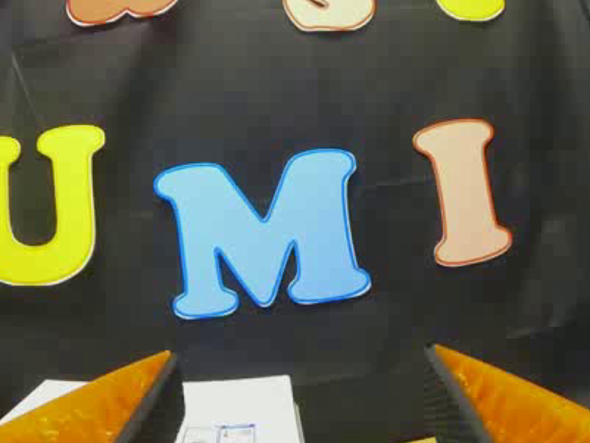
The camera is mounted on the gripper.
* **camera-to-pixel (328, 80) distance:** 82.1 cm.
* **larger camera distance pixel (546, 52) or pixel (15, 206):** Pixel (546, 52).
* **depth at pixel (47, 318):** 76.2 cm.
